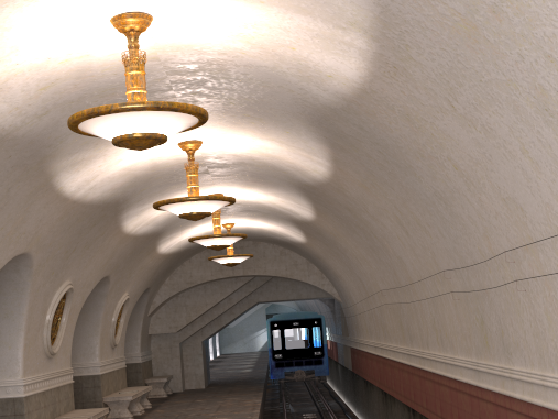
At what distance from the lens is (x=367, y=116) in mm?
8353

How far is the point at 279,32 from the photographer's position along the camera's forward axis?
23.4 ft

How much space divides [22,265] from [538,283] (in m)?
7.68

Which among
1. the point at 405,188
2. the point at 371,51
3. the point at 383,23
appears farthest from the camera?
the point at 405,188

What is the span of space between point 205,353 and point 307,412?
12.9 feet

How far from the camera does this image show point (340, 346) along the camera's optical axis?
101 ft

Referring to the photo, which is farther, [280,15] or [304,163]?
[304,163]

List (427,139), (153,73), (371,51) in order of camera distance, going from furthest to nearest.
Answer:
(153,73) → (427,139) → (371,51)

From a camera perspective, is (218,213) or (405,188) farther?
(218,213)

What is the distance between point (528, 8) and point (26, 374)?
1068 centimetres

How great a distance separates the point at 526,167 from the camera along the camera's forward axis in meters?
6.18

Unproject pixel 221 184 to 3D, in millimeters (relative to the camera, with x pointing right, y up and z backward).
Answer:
(-910, 397, -15491)

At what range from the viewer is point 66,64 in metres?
7.78

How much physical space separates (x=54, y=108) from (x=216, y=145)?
12.0ft

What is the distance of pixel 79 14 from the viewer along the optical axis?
683 cm

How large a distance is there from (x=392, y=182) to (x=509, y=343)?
2.25 m

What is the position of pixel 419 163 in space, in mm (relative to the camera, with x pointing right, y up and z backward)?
(1197, 388, -8462)

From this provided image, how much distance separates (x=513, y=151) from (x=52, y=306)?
9.83 m

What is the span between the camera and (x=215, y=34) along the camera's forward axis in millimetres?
7498

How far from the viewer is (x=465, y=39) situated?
215 inches

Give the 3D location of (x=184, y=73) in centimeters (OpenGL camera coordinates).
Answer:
(-84, 120, -867)

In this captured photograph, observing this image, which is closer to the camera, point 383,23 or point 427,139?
point 383,23

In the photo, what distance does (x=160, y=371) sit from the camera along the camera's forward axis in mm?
27381
